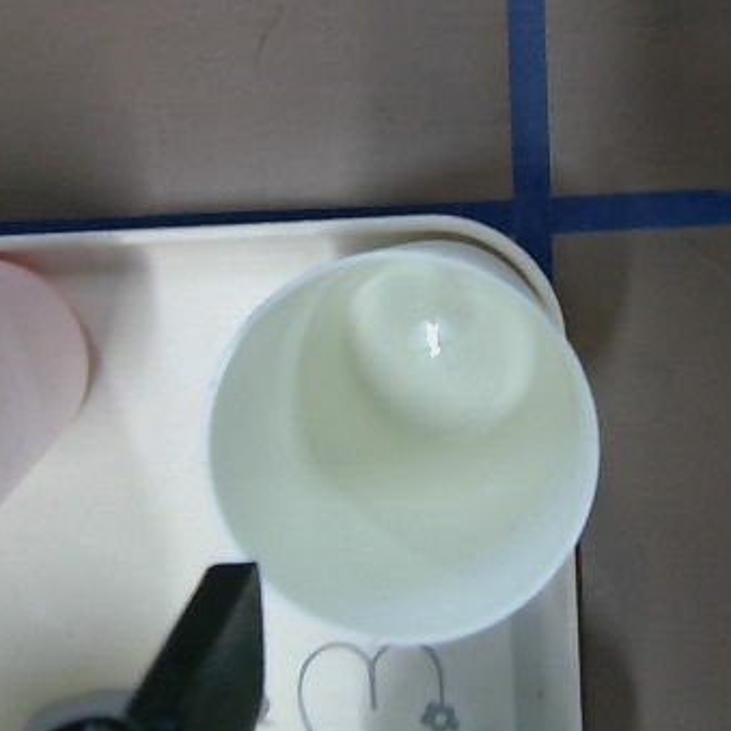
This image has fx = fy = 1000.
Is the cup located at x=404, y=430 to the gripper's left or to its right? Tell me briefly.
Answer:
Should be left.
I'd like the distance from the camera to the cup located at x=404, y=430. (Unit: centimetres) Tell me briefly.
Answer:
24.4 cm or so.
